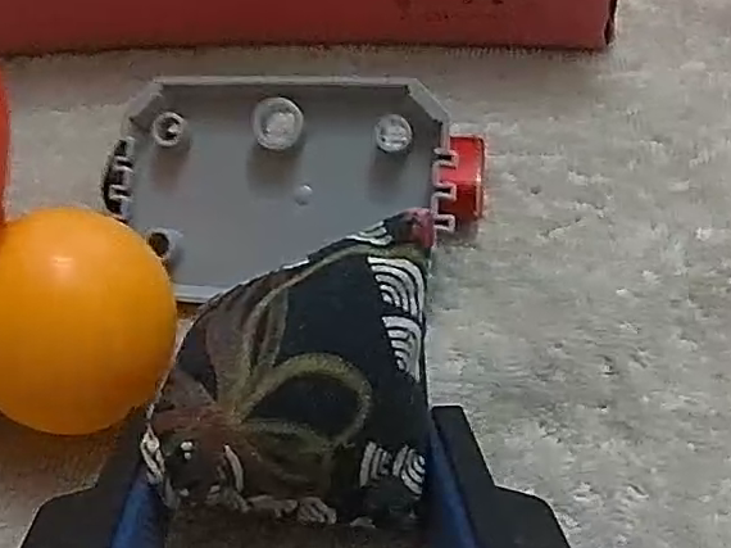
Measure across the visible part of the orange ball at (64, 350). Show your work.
True size: about 3.8 cm
Endpoints: (33, 429), (117, 221)
Apparent size = sqrt((117 - 33)^2 + (429 - 221)^2) = 224 px
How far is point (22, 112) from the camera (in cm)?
21.1
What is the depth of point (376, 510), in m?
0.100
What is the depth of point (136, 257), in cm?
12.7
